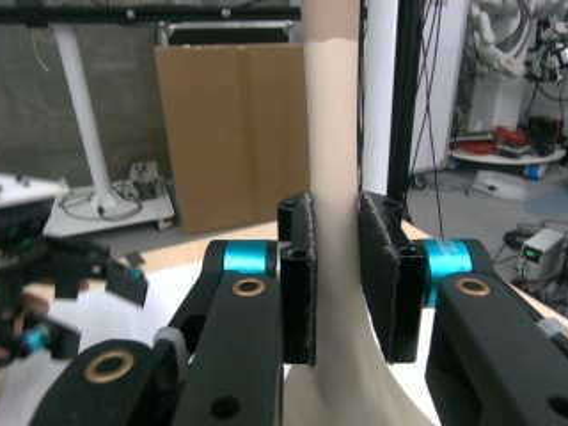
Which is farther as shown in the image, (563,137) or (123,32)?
(563,137)

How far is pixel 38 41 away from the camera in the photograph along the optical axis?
2154 mm

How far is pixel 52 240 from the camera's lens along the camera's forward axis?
13.40 inches

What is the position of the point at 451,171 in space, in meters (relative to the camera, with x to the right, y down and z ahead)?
(1.217, -0.303, 2.752)

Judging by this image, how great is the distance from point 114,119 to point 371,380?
2605 mm

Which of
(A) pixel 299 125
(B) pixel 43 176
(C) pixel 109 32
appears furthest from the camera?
(B) pixel 43 176

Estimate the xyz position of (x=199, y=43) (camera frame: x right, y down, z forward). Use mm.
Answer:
(-404, -817, 1864)

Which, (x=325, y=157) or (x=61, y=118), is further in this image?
(x=61, y=118)

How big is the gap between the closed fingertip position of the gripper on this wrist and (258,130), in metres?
1.865

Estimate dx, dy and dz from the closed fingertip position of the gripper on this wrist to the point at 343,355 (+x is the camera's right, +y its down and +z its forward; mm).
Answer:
(2, 29, -16)

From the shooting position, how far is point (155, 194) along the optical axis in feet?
7.390

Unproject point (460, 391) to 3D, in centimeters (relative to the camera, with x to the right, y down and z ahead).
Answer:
(2.8, 2.8, 6.0)

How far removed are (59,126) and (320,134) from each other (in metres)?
2.671

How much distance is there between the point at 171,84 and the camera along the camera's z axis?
175.7 centimetres

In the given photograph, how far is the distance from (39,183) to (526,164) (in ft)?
9.475

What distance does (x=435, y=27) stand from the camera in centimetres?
219.8

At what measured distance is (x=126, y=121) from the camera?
95.27 inches

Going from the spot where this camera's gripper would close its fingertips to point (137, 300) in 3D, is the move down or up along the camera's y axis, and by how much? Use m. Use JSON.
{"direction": "down", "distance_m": 0.068}

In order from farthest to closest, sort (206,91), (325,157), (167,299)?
(206,91) > (167,299) > (325,157)

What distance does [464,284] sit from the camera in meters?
0.065

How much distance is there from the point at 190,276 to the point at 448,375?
0.491 m

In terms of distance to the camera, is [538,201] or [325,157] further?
[538,201]

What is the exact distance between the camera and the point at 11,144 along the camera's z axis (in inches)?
90.07

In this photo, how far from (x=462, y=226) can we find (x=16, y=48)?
259.5cm

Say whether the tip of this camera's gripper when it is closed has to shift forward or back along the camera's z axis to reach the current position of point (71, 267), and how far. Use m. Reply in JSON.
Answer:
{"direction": "forward", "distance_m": 0.216}

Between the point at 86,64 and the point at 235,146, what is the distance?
1.078 metres

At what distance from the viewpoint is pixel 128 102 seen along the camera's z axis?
2.383 metres
